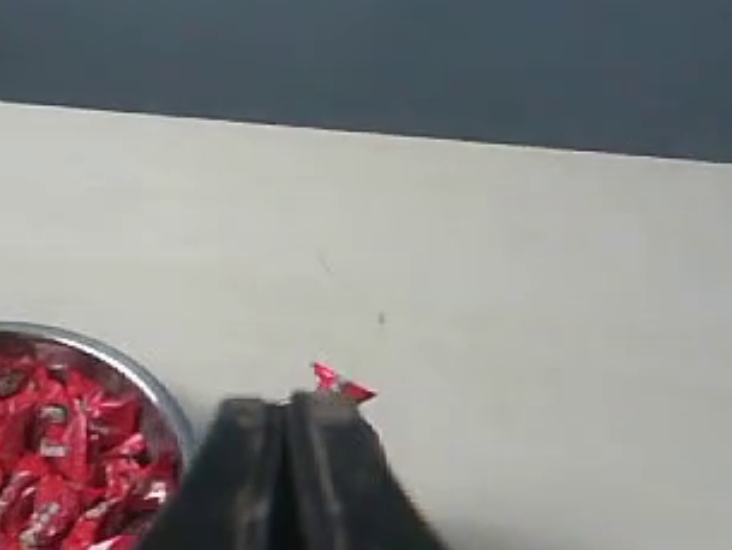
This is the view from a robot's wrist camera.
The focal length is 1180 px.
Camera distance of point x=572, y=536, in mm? Approximately 544 mm
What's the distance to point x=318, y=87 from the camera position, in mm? Approximately 1189 mm
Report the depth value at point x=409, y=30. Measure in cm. Approximately 112.6 cm
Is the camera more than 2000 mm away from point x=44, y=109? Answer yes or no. No
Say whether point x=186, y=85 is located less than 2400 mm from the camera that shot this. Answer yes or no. Yes
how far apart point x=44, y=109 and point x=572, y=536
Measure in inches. Approximately 18.6 in
